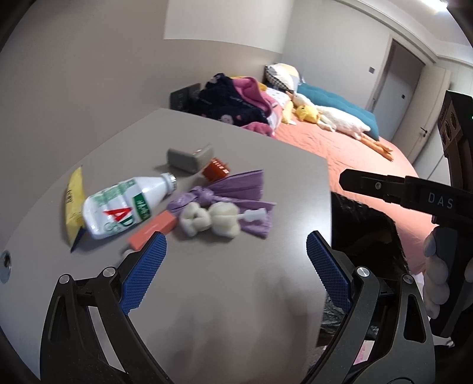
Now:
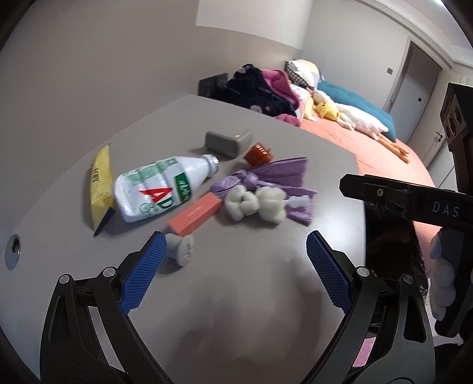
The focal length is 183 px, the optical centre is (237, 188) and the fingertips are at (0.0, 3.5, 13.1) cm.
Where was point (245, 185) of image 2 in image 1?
[199, 202]
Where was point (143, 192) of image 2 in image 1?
[107, 212]
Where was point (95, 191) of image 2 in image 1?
[69, 212]
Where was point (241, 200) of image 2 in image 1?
[193, 217]
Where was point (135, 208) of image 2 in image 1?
[100, 227]
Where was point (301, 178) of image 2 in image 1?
[259, 191]
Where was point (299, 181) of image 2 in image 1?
[257, 194]
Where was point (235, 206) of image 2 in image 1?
[188, 223]
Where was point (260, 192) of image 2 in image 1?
[212, 208]
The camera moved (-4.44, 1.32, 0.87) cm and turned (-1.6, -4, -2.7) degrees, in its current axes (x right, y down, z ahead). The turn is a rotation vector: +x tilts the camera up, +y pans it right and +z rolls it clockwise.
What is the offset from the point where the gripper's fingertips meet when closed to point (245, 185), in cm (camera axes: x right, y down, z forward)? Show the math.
In image 1: (199, 202)
Lens distortion: small
Without the rotation = (199, 202) rotated by (1.6, 4, 2.7) degrees = (212, 195)
Parallax in x = 212 - 245 = -33 px
Pixels from centre = 212 - 237 = -25 px
Depth = (focal length * move right - pixels from centre * move ahead) / parallax = (183 * (-4.44) - (-25) * 0.87) / (-33) = (-812.52 - (-21.75)) / (-33) = -790.77 / (-33) = 24.0 cm
Right of the camera ~ 1.2 cm
Down from the camera ~ -0.3 cm
Offset = (right, down, depth) - fingertips = (1.2, -0.3, 24.0) - (0.0, 3.5, 13.1) = (1.2, -3.8, 10.9) cm
If I closed now, would that point be between the fingertips? no
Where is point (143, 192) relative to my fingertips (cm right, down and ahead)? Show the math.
In image 1: (107, 212)
Lens distortion: too large to triangulate
Depth by eye ~ 18.5 cm
Right of the camera ~ -10.4 cm
Down from the camera ~ 0.5 cm
Offset = (right, down, depth) - fingertips = (-10.4, 0.5, 18.5) - (0.0, 3.5, 13.1) = (-10.4, -3.0, 5.4) cm
If I closed now, would that point be between the fingertips? no
